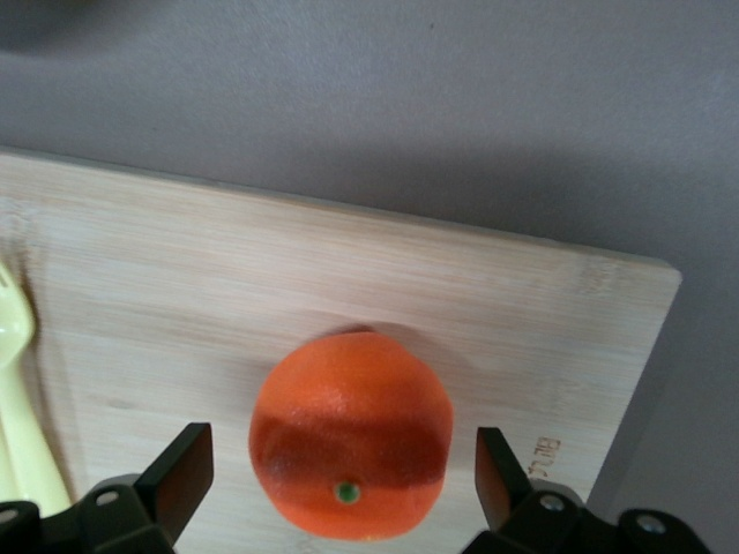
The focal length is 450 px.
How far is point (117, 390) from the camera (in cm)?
20.6
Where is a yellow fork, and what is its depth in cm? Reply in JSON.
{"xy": [13, 382], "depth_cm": 20.1}
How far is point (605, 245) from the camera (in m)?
0.181
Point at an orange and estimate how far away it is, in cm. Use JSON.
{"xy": [349, 434], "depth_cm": 14.3}
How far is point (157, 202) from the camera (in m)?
0.176
